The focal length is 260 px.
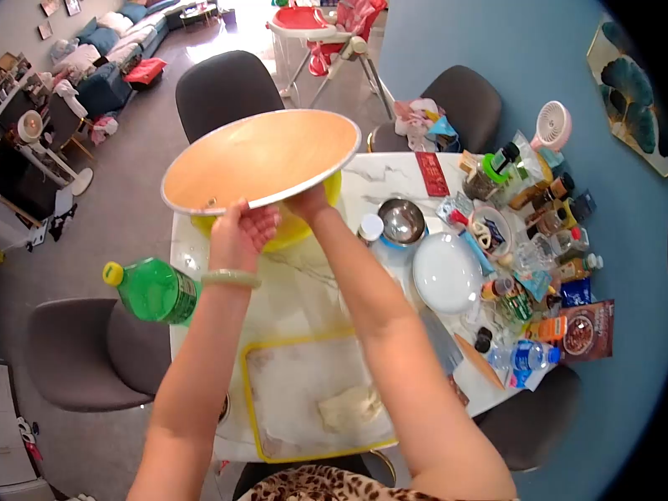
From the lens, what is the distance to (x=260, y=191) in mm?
348

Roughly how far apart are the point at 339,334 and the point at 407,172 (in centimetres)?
49.4

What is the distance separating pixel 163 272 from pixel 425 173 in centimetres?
71.4

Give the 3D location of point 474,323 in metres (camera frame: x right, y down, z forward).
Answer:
(0.379, 0.189, 0.589)

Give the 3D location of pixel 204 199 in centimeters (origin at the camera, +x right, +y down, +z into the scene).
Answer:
(-19.5, -7.8, 34.9)

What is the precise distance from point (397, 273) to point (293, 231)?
0.883 ft

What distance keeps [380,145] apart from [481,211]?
2.251 ft

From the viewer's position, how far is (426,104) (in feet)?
3.54

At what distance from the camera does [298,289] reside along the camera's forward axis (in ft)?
1.90

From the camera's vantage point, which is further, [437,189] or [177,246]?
[437,189]

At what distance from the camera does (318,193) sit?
17.23 inches

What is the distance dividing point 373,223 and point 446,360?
0.38 meters

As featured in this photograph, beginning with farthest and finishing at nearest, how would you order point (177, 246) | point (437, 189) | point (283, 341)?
1. point (437, 189)
2. point (177, 246)
3. point (283, 341)

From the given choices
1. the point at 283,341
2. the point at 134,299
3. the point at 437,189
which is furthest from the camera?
the point at 437,189

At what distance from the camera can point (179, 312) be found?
350mm

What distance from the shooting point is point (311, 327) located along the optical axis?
536mm

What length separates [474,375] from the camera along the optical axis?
1.728 feet

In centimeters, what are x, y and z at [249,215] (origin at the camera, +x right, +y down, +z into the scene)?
(-11.7, -4.9, 34.1)

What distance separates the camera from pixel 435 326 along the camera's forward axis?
57.4 centimetres

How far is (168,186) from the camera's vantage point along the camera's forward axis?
1.282 ft

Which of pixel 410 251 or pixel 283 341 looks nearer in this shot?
pixel 283 341

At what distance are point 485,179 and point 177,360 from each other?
812 mm
